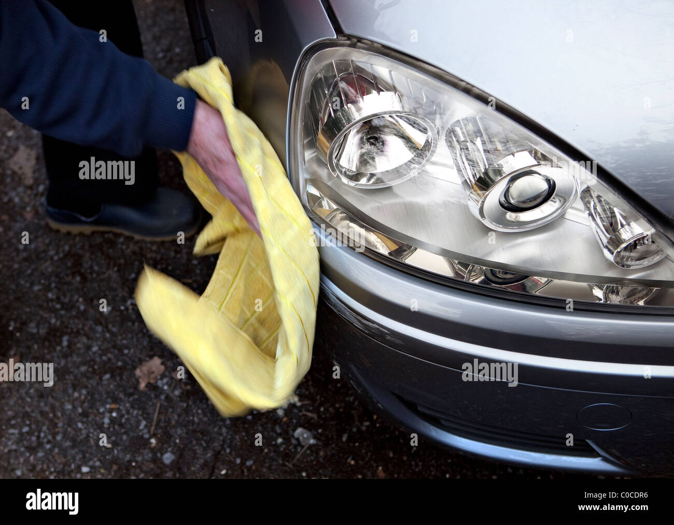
<question>What is the direct line distance between the black shoe seen at column 135, row 217 and the round projector lens seen at column 381, row 150 (inches)? Just the number.</question>
<answer>27.3</answer>
<question>Bigger object, the round projector lens seen at column 381, row 150 or the black shoe? answer pls</question>
<answer>black shoe</answer>
<question>So which is further, the black shoe or the round projector lens seen at column 381, row 150?</question>
<answer>black shoe</answer>
